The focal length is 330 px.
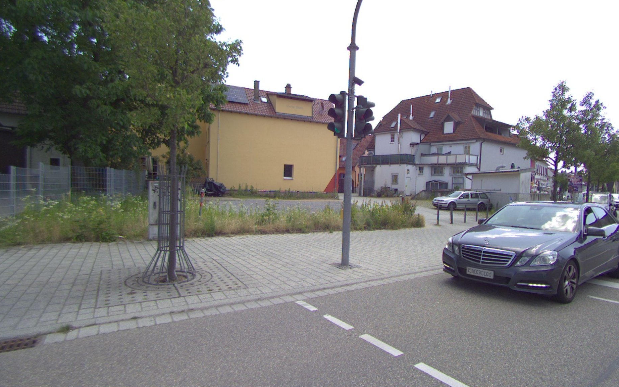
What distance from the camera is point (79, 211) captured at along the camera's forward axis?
8638 mm

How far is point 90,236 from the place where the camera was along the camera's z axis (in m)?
8.27

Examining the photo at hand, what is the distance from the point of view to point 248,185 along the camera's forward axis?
27968 millimetres

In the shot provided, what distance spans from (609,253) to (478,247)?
110 inches

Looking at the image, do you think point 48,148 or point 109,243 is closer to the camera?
point 109,243

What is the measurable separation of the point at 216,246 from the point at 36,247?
11.9ft

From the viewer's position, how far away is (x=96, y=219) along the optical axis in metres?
8.37

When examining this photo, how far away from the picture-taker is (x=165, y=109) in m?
4.79

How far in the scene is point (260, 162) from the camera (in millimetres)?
28254

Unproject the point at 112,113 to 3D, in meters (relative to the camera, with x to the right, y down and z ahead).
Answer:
(-9.17, -3.56, 15.56)

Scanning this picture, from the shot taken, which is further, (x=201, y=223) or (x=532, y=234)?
(x=201, y=223)

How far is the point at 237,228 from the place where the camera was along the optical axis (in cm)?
1035

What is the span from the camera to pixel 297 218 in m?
12.1

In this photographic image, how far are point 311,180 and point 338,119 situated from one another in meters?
23.6

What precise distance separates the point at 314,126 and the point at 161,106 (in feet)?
84.2

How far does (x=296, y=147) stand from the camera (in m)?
29.5

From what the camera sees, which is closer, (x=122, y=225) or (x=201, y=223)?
(x=122, y=225)

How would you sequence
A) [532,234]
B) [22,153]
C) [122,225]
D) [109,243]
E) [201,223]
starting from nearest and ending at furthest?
1. [532,234]
2. [109,243]
3. [122,225]
4. [201,223]
5. [22,153]

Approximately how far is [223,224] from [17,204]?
4.96 m

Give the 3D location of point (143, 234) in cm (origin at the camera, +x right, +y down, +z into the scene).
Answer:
(-439, 103, 883)

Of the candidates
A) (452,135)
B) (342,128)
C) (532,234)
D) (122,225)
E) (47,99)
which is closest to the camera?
(532,234)

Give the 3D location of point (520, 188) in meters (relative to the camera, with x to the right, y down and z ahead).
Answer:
(15.33, -0.37, 23.67)

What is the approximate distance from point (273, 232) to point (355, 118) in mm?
5138
